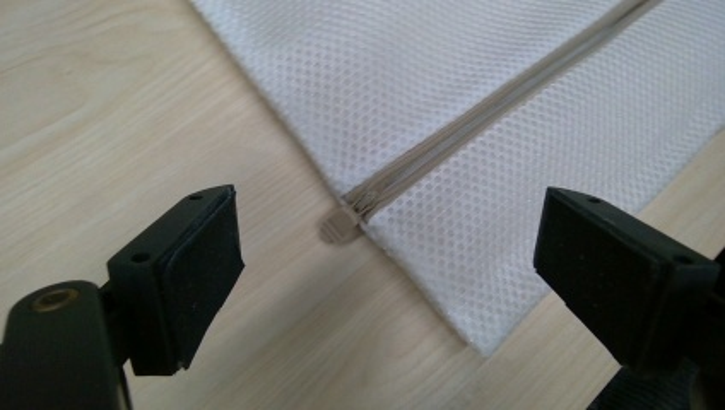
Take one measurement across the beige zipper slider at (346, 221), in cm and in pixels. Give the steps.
True span ≈ 3.0 cm
Edges: (326, 242), (374, 193)
Apparent span = √((374 - 326)² + (242 - 193)²) = 69 px
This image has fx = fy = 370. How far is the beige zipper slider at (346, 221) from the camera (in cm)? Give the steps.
Depth = focal length × true span / apparent span = 370 × 3.0 / 69 = 16.1 cm
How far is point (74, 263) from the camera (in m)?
0.140
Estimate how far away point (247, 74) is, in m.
0.166
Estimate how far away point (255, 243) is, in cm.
15.2
